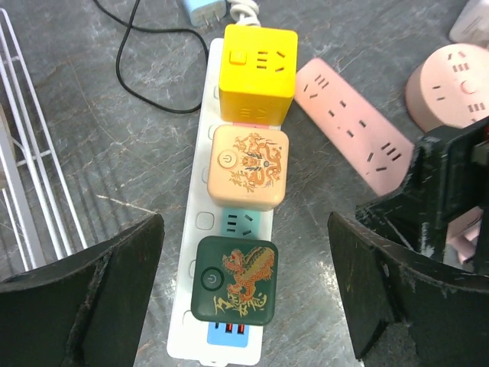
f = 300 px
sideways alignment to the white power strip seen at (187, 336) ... left: 0.049 meters
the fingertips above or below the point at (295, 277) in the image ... above
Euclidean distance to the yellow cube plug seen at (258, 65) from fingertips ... 0.139 meters
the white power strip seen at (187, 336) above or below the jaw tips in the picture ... below
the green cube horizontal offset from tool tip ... left: 0.008 meters
